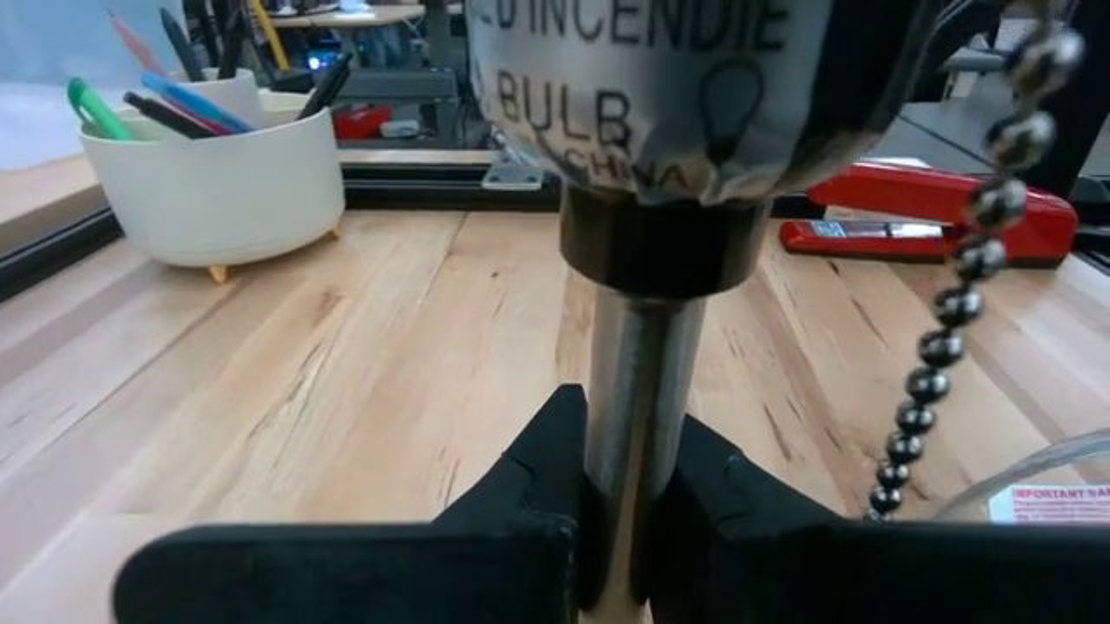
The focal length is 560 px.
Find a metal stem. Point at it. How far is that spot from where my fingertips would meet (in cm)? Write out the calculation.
Where the fingertips would meet: pixel (611, 413), depth: about 11.0 cm
Metal stem: pixel (646, 328), depth: about 6.2 cm
Forward = object depth - fingertip depth = 6.2 - 11.0 = -4.8 cm
Right of the fingertips: about -0.1 cm
Down from the fingertips: about -1.8 cm
Distance = sqrt(forward^2 + right^2 + down^2) = sqrt((-4.8)^2 + (-0.1)^2 + (-1.8)^2) = 5.1 cm
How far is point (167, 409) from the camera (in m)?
0.26
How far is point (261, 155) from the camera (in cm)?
35.3
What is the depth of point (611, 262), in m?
0.06
